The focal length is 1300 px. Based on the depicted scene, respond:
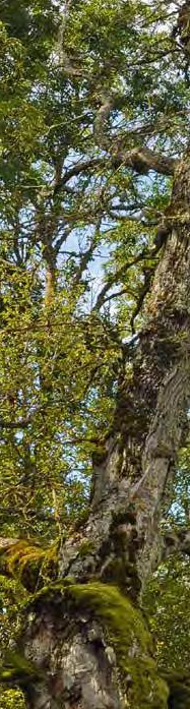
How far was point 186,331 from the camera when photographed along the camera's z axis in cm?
1427

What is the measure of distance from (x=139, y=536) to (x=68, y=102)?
42.8ft

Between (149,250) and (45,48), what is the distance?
10326mm

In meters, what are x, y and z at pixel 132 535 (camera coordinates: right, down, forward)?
(0.38, 1.82, 13.52)

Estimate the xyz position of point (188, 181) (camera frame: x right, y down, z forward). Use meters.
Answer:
(1.09, -2.00, 15.01)

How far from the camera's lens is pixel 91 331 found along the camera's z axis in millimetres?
14651

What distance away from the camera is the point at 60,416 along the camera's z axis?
1506 cm

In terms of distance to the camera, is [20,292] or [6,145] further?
[6,145]

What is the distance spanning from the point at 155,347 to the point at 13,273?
326cm

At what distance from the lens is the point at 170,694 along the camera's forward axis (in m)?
13.8

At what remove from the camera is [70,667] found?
1258 centimetres

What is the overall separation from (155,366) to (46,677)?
3.43 metres

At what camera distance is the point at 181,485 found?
2292cm

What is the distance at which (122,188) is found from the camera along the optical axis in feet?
66.7

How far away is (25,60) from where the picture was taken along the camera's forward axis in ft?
79.3

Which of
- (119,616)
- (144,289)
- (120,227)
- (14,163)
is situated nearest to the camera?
(119,616)

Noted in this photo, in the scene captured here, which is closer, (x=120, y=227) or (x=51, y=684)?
(x=51, y=684)

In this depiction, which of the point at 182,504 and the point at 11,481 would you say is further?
the point at 182,504

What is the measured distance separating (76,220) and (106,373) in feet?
5.99

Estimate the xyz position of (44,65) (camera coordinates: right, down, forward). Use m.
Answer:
(-0.97, -5.47, 24.37)

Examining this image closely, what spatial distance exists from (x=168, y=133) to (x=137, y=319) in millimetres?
4896

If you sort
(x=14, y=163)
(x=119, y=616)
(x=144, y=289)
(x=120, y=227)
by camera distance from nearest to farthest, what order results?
(x=119, y=616)
(x=144, y=289)
(x=120, y=227)
(x=14, y=163)

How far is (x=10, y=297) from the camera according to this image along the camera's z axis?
16.2 meters
